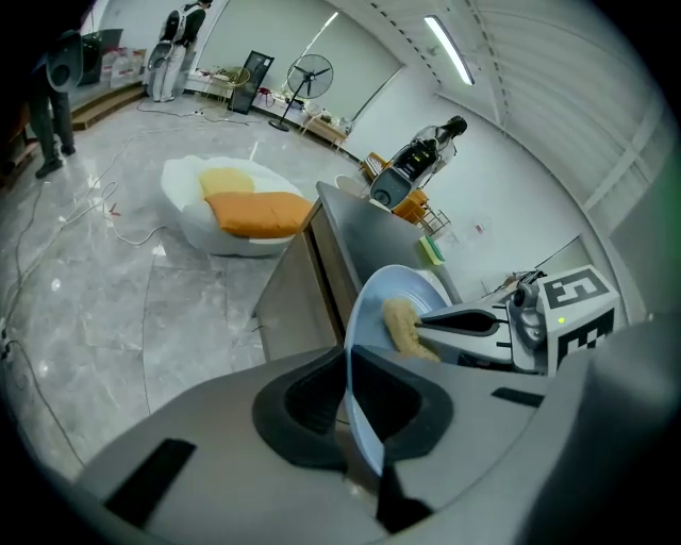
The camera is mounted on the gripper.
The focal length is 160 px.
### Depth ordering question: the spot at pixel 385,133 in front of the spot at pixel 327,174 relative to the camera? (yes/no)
No.

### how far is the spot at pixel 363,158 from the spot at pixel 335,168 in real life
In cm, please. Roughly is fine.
Around 177 cm, point to point.

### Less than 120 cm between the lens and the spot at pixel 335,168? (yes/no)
No.

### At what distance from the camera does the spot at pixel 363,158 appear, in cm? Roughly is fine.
Somewhere near 366 cm.

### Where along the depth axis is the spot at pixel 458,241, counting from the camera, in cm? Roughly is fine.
Maybe 207 cm.

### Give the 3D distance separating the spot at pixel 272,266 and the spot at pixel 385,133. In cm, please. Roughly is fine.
425 cm

